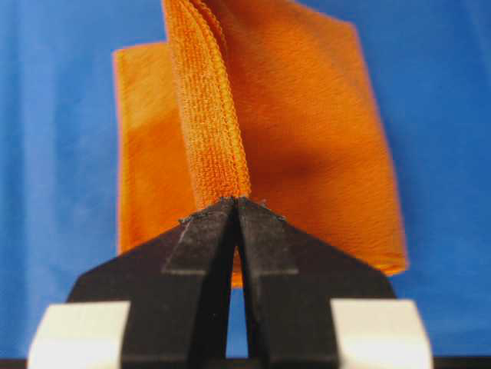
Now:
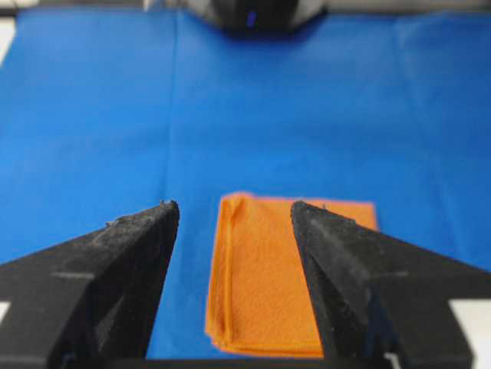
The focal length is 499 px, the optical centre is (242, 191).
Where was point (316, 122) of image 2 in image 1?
out of view
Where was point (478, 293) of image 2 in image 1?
on the gripper
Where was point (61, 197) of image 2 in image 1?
out of view
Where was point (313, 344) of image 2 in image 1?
hidden
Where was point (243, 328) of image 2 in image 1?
hidden
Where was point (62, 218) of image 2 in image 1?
out of view
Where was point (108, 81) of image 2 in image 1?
out of view
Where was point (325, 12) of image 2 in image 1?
out of view
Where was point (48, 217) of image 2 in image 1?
out of view
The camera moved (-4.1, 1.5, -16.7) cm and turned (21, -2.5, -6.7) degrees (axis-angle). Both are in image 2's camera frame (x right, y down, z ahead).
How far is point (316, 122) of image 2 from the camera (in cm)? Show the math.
Same point in image 1: out of view, so can't triangulate
Estimated depth ≈ 58.0 cm
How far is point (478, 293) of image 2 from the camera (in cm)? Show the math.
Same point in image 1: it moves with the camera, so can't triangulate
Estimated depth ≈ 8.0 cm
